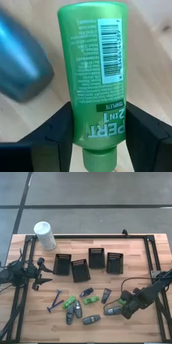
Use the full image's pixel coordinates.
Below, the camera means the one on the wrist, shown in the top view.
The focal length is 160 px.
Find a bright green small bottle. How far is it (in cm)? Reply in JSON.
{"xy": [94, 65], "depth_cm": 7.8}
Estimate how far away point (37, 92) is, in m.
0.137
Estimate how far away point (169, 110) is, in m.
0.134
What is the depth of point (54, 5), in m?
0.129
